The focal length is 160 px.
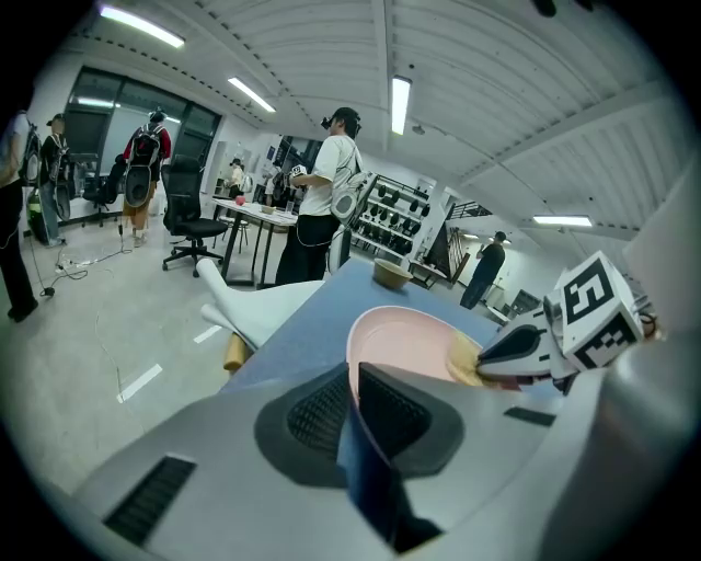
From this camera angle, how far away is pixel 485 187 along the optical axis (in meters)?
2.678

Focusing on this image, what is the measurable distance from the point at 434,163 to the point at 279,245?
143.86 inches

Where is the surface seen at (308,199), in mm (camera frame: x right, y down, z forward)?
(-277, -531, 1014)

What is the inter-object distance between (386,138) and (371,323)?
3.659m

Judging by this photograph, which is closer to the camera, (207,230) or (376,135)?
(207,230)

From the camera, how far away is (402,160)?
3092mm

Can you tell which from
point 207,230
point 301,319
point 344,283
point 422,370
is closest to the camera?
point 422,370

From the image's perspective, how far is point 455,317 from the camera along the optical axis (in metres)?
0.436

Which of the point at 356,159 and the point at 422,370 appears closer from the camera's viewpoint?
the point at 422,370

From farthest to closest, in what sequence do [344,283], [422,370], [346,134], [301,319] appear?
[346,134]
[344,283]
[301,319]
[422,370]

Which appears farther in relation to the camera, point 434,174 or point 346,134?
point 434,174

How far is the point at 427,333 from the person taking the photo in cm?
20.5

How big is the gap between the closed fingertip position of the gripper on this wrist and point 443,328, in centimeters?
16.3

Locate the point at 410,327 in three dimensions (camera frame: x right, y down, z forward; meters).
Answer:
(0.080, 0.063, 0.209)

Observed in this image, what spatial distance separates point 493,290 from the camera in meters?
4.074

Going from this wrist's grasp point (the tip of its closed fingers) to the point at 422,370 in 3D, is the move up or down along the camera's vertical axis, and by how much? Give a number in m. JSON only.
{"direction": "down", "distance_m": 0.046}

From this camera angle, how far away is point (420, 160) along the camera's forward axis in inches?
117.64

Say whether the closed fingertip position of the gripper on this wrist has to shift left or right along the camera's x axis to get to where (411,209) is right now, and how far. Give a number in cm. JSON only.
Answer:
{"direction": "right", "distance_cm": 120.5}

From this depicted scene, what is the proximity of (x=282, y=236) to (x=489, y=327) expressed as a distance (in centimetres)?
386.0

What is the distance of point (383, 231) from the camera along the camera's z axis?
3.284 meters

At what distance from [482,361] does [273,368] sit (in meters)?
0.252

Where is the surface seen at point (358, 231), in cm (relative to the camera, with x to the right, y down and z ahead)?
(18.2, -103.1, 343.1)

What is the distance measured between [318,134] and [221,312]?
468.8 cm

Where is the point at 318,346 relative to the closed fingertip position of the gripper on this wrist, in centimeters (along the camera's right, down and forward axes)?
(-4.1, 1.7, 5.4)

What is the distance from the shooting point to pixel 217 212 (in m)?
1.422

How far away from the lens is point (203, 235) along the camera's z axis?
1.164 metres

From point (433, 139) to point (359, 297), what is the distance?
3.351 m
